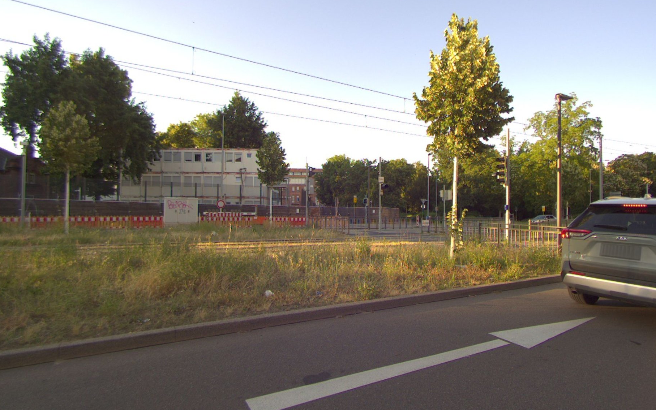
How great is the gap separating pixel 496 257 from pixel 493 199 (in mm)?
61062

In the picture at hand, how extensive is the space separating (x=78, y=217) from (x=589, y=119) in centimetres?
7271

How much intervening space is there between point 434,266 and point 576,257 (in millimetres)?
2618

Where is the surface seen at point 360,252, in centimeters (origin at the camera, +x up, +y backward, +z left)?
(-121, -951, -88)

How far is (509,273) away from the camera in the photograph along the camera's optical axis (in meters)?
7.18

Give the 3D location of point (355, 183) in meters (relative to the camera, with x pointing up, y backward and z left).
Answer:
(3.99, -69.75, -5.37)

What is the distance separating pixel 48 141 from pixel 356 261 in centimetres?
1562

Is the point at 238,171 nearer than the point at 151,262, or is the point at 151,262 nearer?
the point at 151,262

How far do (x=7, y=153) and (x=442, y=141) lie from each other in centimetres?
6604

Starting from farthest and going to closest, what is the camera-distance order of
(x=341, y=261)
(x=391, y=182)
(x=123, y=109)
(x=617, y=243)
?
(x=391, y=182) > (x=123, y=109) > (x=341, y=261) > (x=617, y=243)

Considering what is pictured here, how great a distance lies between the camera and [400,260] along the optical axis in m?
7.99

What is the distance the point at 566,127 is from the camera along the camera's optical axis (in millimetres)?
58799

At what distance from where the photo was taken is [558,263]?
521 centimetres

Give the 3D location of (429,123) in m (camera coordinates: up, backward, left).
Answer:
(2.05, -9.24, -2.64)

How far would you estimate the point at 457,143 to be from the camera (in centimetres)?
887

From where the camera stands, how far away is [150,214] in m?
28.2

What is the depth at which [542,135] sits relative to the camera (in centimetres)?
6315

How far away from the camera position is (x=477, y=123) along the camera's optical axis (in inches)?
362

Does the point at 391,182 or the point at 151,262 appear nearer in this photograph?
the point at 151,262

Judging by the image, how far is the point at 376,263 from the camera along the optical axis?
25.4 feet

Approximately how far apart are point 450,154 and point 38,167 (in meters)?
56.0

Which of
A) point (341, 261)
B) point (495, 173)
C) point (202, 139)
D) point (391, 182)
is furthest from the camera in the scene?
point (202, 139)

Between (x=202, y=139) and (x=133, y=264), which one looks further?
(x=202, y=139)
